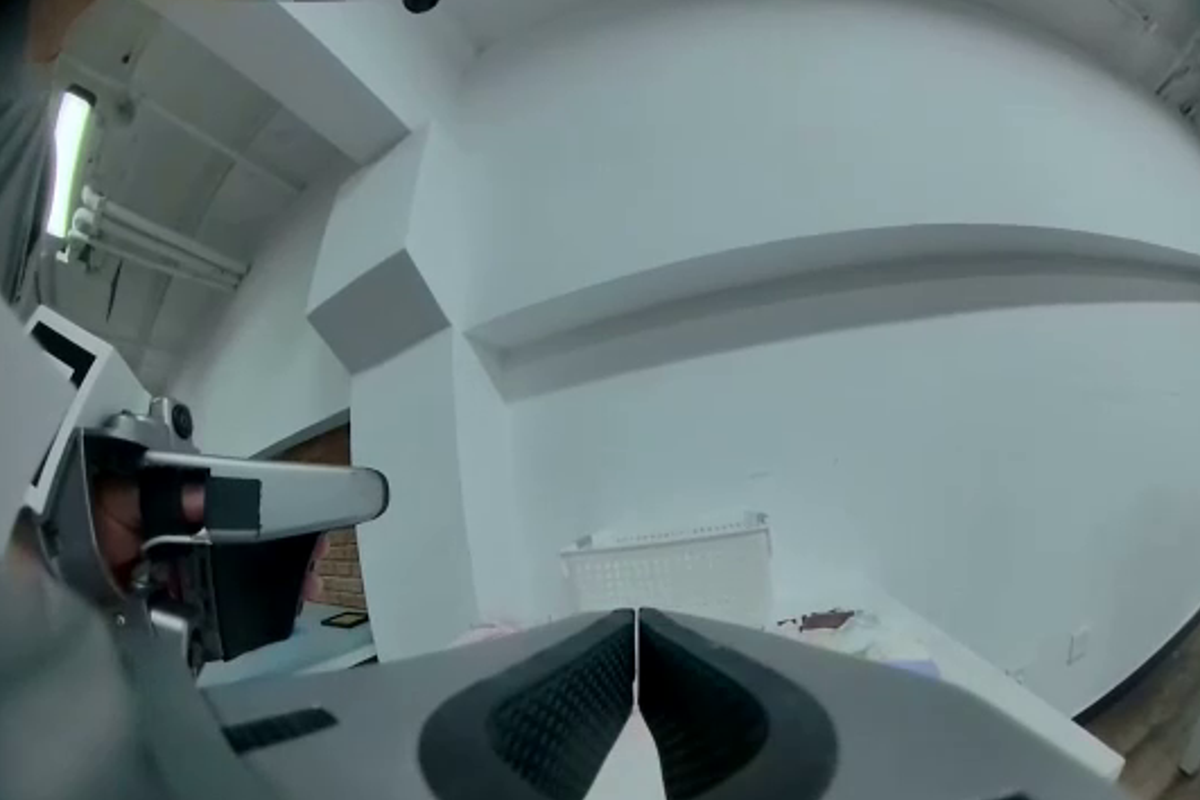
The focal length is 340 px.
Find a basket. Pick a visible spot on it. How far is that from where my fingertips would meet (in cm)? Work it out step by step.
Where the fingertips would meet: pixel (614, 607), depth ~ 10.7 cm
Basket: pixel (665, 554), depth ~ 49.3 cm
Ahead = object depth - fingertip depth = 49.3 - 10.7 = 38.6 cm
Right of the fingertips ~ 5.1 cm
Down from the fingertips ~ 10.7 cm
Distance = sqrt(ahead**2 + right**2 + down**2) = sqrt(38.6**2 + 5.1**2 + 10.7**2) = 40.4 cm
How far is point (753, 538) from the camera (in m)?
0.47
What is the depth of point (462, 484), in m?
0.66
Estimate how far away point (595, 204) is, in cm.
67.2
